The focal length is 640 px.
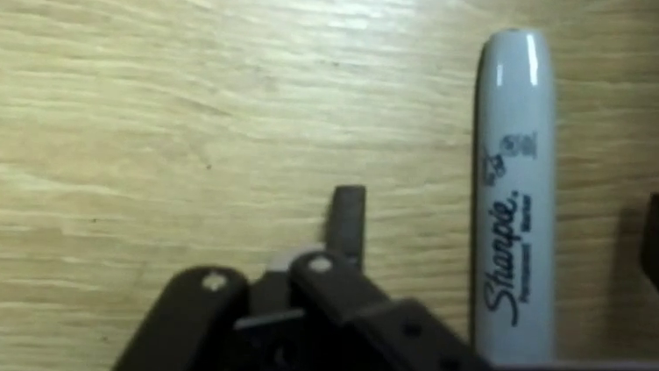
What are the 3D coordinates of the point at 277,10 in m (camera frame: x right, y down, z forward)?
(-0.013, -0.045, 0.163)

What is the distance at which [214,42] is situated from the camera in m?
0.164

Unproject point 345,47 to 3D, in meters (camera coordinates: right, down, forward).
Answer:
(0.004, -0.036, 0.165)

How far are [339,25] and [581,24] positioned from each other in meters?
0.064

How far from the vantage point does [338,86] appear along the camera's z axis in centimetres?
16.6

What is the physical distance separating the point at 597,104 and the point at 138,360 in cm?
13.2

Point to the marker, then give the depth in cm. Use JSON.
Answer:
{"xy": [517, 133], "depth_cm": 15.2}

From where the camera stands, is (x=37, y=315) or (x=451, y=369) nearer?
(x=451, y=369)

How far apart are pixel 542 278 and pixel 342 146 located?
6.0 cm

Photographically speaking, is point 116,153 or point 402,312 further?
point 116,153

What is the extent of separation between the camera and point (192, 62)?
164mm

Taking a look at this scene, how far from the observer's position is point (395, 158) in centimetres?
16.9

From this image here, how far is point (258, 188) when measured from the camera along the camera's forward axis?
16.9cm

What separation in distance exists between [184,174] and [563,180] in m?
0.101

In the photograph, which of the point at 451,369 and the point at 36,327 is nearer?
the point at 451,369

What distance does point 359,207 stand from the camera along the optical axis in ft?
0.483

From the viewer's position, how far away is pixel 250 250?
17.1cm

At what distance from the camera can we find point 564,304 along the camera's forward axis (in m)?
0.175
